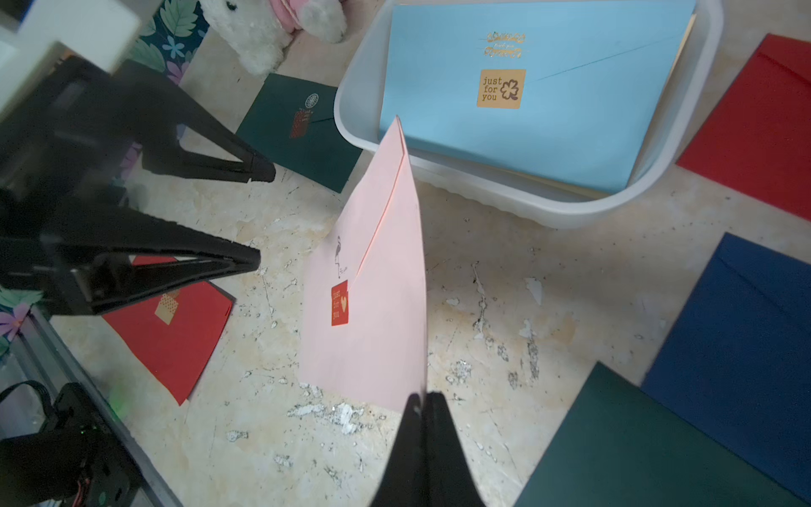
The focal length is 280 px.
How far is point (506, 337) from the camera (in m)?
0.210
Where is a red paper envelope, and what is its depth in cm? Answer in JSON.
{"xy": [170, 328], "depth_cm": 34.6}
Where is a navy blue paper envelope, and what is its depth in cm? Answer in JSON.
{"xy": [730, 370], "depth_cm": 16.3}
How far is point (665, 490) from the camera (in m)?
0.160
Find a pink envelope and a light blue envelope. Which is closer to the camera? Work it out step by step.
Pink envelope: at (347, 321), depth ≈ 15.7 cm
Light blue envelope: at (598, 50), depth ≈ 19.3 cm
Depths: 15.7 < 19.3
Closer to the camera: pink envelope
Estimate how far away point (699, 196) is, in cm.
19.1
